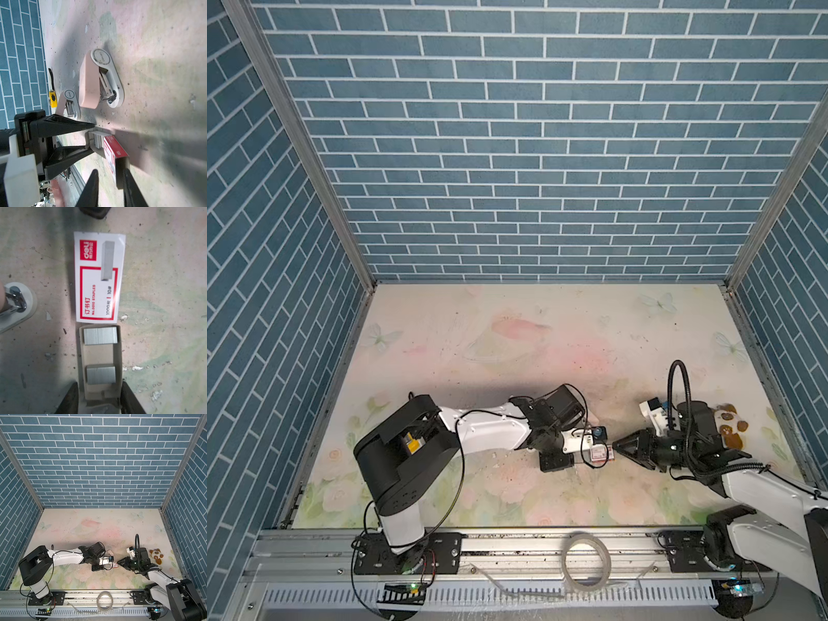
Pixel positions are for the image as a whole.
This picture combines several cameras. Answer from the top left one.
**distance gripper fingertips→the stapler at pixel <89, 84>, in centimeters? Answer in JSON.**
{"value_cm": 7.6}

